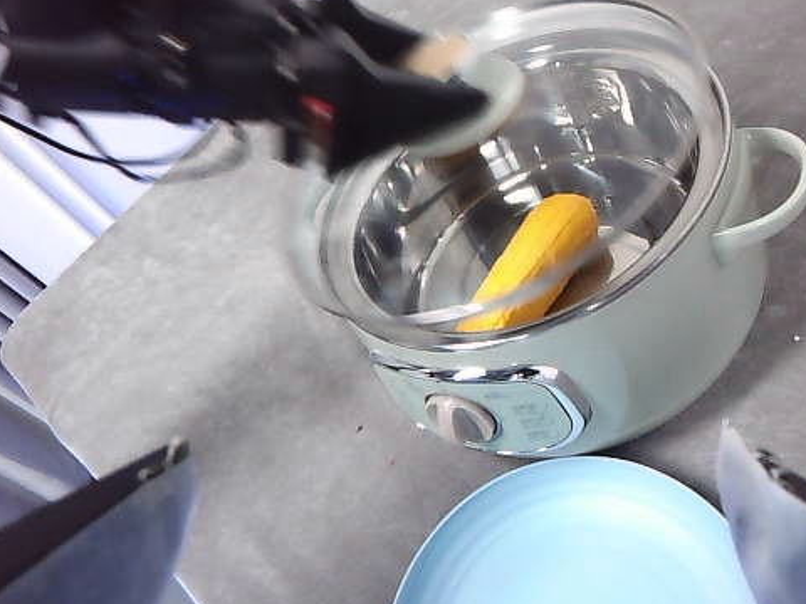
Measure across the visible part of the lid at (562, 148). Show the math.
Actual size ≈ 24.3 cm
Edge pixels: (370, 331), (686, 31)
Apparent size = sqrt((686 - 370)^2 + (331 - 31)^2) = 436 px
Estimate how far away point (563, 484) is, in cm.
43.1
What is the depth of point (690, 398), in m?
0.415
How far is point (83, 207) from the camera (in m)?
1.445
